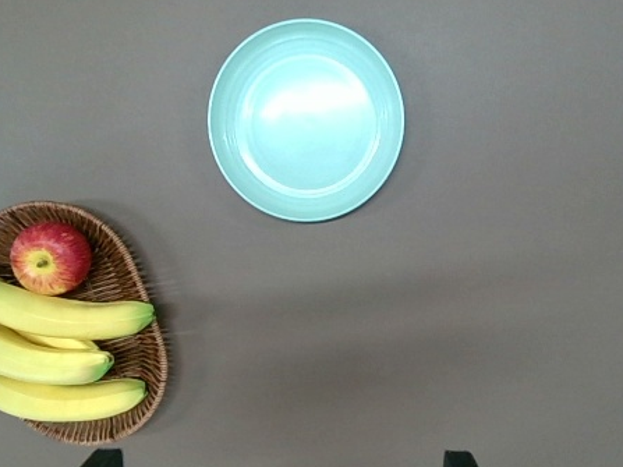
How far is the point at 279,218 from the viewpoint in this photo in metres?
0.578

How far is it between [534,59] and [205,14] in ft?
1.095

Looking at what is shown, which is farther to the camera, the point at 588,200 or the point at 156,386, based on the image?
the point at 156,386

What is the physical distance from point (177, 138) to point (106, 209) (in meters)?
0.111

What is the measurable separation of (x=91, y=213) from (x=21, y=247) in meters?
0.074

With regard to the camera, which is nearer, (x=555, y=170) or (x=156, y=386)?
(x=555, y=170)

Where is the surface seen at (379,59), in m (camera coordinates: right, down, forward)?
(0.066, -0.168, 0.530)

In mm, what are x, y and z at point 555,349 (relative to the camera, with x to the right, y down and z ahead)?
(265, 126, 574)

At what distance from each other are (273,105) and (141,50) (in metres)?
0.149

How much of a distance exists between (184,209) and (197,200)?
0.058ft

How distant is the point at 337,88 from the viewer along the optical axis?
0.554 m

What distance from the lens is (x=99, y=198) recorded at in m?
0.591

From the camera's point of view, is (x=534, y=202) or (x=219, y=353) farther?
(x=219, y=353)

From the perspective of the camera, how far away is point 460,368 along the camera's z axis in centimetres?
58.5

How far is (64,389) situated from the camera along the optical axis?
1.867 feet

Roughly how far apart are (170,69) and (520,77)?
1.169ft

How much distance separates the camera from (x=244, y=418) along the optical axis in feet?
2.008

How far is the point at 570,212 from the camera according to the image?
0.556 m

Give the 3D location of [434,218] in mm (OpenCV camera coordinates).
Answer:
(129, -16, 567)

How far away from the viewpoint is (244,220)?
0.582 meters

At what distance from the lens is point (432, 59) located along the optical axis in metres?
0.548
